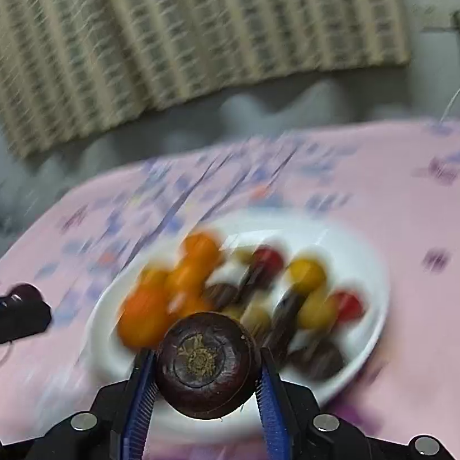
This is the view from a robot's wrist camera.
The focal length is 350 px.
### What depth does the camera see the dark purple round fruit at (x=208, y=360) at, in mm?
111 mm or so.

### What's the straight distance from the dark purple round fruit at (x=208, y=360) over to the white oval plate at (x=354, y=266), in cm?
20.8 cm or so.

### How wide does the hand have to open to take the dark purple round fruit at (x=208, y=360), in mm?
35 mm wide.

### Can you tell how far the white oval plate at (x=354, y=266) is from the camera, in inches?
The camera is 10.8 in from the white oval plate at (x=354, y=266).

